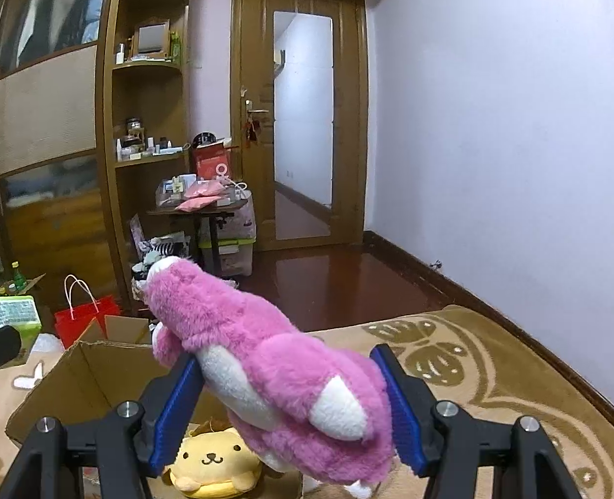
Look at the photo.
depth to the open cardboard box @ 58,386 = 7 in
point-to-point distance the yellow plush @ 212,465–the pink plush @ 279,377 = 7 in
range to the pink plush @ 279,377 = 3 in
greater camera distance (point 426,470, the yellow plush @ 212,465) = the yellow plush @ 212,465
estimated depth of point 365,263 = 73 in
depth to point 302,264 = 72 in
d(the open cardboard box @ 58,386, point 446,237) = 60 in
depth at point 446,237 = 55 in
